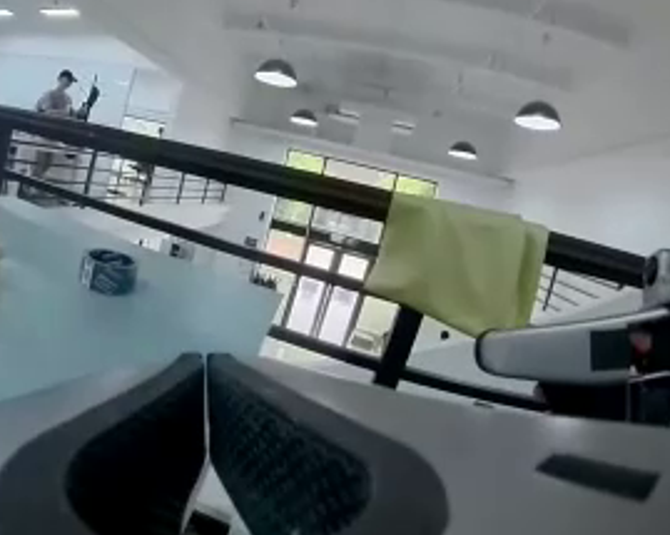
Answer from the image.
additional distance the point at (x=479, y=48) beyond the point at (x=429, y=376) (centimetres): 377.6
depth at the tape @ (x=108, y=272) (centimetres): 47.2
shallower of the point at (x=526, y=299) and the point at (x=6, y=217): point at (x=6, y=217)
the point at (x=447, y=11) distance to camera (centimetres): 404.9
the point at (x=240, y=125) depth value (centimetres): 606.8
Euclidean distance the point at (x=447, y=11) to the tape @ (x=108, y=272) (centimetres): 500.4
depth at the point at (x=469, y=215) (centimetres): 87.9
